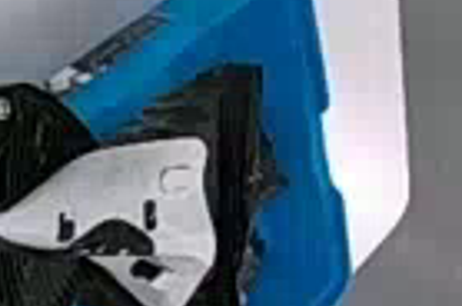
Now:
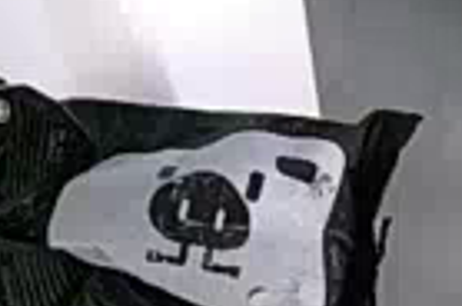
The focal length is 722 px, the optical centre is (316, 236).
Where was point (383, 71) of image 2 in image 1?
out of view
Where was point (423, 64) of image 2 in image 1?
out of view
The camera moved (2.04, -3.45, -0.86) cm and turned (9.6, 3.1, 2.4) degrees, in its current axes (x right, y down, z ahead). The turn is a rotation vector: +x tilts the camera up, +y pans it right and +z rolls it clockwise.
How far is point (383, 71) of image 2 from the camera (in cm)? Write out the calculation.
Match in image 1: out of view, so can't triangulate
Depth ≈ 220.5 cm
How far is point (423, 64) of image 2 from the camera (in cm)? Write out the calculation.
Match in image 1: out of view, so can't triangulate
Depth ≈ 240.8 cm
